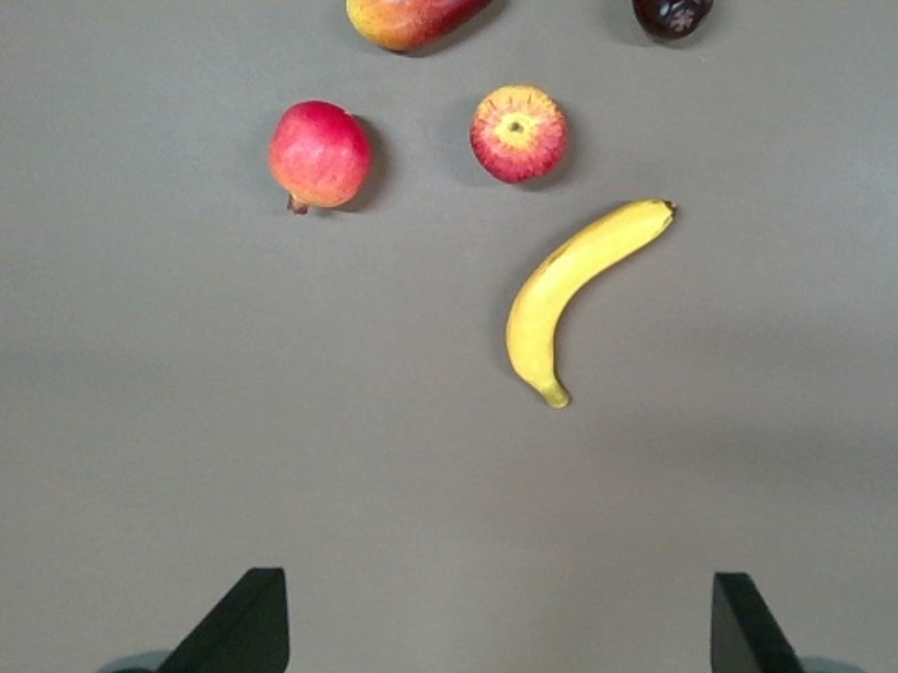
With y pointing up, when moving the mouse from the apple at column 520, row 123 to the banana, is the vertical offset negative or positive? negative
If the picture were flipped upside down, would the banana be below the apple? no
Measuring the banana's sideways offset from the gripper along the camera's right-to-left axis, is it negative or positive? negative
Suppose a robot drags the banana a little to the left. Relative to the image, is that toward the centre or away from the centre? toward the centre
